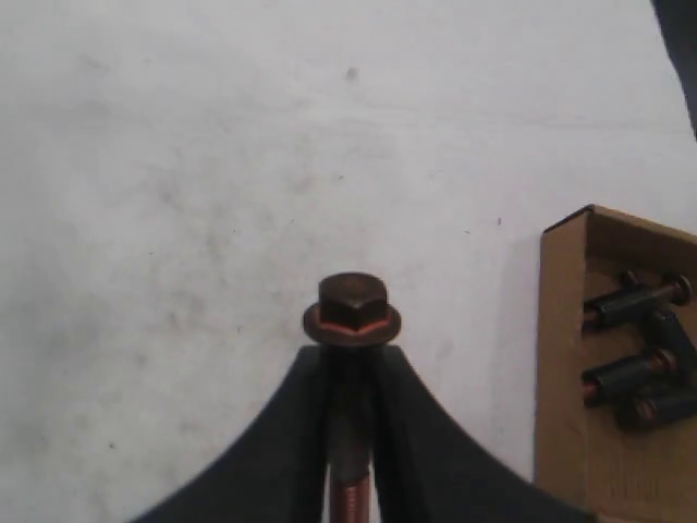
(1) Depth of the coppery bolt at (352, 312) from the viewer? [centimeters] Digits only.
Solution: 10.5
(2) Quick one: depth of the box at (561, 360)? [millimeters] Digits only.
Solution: 275
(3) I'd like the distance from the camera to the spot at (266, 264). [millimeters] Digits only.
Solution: 262
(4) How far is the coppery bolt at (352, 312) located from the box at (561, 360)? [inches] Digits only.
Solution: 8.2
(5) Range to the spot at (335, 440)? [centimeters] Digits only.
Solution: 10.8
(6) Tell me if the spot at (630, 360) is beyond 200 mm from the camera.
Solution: yes
